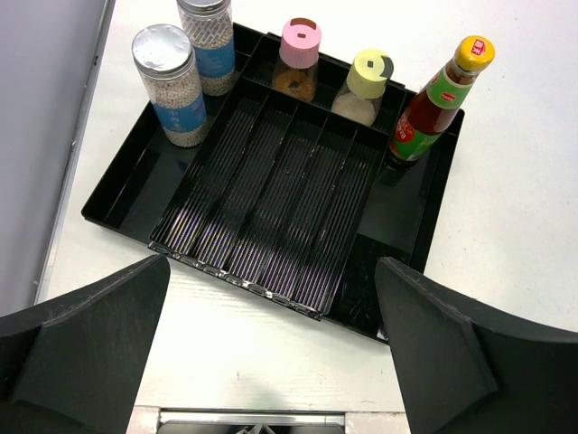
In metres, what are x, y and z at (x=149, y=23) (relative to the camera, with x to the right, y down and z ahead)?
(-0.207, -0.304, 0.532)

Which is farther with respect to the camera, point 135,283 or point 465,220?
point 465,220

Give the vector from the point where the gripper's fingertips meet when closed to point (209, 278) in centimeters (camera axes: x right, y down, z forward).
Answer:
(-8.5, 4.9, 27.4)

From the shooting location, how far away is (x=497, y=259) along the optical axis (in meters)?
0.457

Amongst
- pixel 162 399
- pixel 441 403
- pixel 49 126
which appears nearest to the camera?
pixel 441 403

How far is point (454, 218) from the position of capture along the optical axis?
47.1cm

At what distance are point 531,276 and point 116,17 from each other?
2.284 feet

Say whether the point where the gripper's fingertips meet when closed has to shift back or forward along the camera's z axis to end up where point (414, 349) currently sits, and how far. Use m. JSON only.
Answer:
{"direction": "back", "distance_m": 0.046}

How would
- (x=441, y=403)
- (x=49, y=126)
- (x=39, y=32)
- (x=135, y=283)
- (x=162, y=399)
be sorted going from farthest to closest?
1. (x=49, y=126)
2. (x=39, y=32)
3. (x=162, y=399)
4. (x=135, y=283)
5. (x=441, y=403)

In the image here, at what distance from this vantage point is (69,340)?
0.270 feet

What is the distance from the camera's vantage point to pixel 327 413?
394 millimetres

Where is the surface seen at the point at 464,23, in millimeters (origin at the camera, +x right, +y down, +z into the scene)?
(297, -329, 578)

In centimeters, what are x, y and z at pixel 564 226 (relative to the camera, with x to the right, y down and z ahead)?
(38.2, 0.5, 47.9)

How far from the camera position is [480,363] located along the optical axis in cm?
6.9

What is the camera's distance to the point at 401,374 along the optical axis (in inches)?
4.58

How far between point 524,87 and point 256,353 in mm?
563

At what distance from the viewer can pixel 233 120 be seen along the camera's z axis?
477 millimetres

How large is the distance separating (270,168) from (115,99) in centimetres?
24.4

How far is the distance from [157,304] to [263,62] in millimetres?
454

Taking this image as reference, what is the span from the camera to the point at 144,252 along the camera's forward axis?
427 mm

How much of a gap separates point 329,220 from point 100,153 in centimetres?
31.2

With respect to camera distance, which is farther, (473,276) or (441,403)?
(473,276)

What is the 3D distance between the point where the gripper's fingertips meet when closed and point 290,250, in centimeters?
27.7

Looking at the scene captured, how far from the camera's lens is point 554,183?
1.634ft

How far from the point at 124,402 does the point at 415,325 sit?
0.304 ft

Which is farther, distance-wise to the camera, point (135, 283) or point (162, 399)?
point (162, 399)

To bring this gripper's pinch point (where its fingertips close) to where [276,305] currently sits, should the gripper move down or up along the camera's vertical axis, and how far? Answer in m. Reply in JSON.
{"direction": "down", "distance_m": 0.081}
